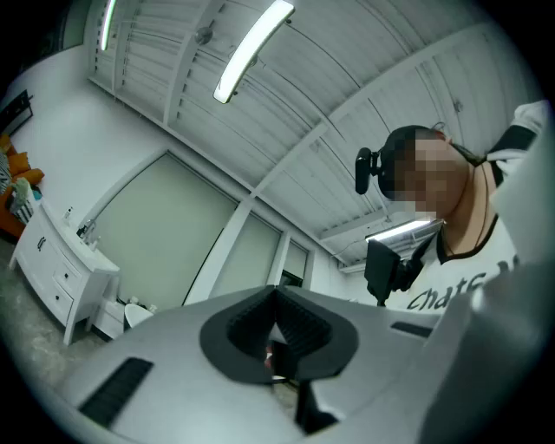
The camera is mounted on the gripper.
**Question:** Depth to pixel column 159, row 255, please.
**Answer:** 123.9 centimetres

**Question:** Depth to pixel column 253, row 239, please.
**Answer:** 214.1 centimetres

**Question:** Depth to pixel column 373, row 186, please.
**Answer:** 156.0 centimetres

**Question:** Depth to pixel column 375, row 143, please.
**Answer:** 120.9 centimetres

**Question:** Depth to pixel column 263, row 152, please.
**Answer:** 172.8 centimetres

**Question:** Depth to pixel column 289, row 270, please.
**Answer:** 239.4 centimetres

